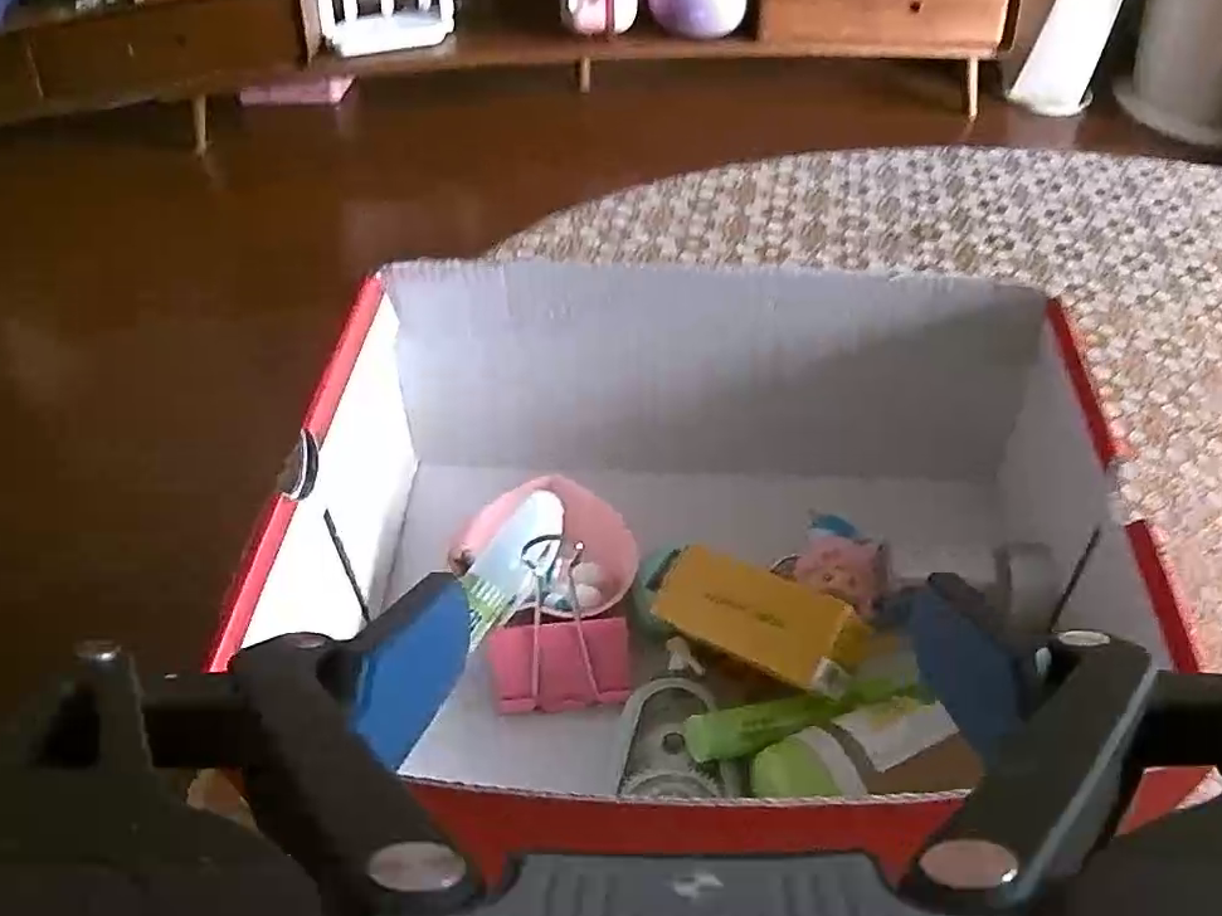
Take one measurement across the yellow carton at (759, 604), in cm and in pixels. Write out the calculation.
Physical size: about 3.5 cm
Endpoints: (733, 664), (774, 571)
Size in pixels = sqrt((774 - 733)^2 + (664 - 571)^2) = 102 px
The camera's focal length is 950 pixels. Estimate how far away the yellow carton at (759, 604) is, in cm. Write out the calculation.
Depth = focal length * physical size / size in pixels = 950 * 3.5 / 102 = 32.6 cm
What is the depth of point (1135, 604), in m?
0.267
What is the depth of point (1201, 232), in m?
0.620
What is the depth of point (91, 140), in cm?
173.8
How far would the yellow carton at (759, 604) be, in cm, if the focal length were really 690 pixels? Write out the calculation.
Depth = focal length * physical size / size in pixels = 690 * 3.5 / 102 = 23.7 cm
